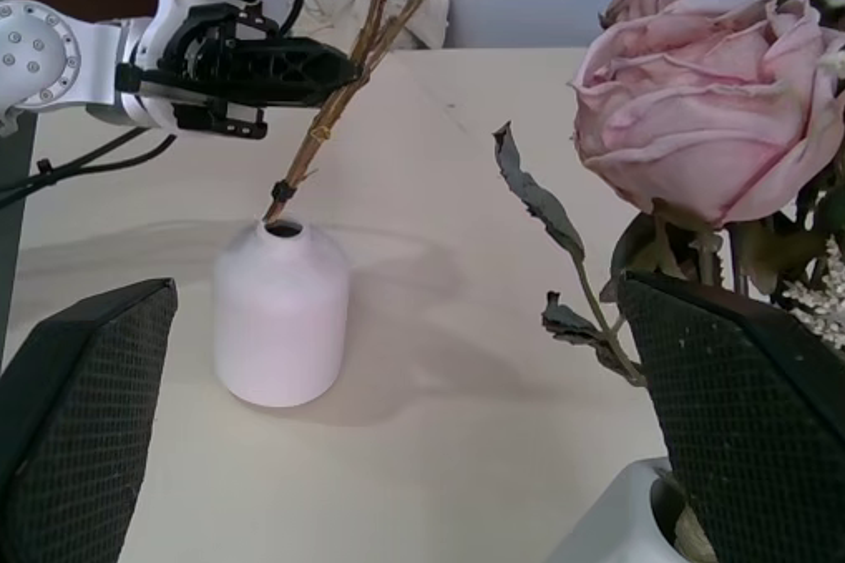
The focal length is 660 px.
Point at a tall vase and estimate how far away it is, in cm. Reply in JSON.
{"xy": [281, 278], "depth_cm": 32.5}
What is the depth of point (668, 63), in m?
0.116
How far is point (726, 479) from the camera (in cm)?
7.5
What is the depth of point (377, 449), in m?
0.364
